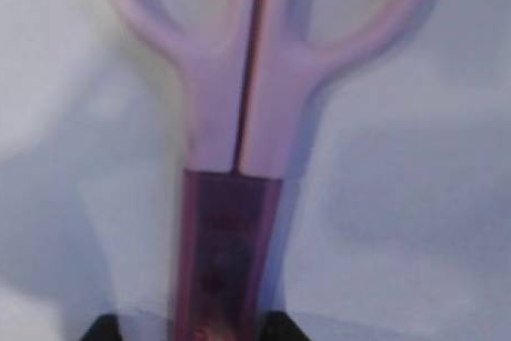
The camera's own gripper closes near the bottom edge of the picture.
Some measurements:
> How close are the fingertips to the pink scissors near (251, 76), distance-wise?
~57 millimeters
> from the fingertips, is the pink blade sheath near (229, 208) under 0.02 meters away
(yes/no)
no
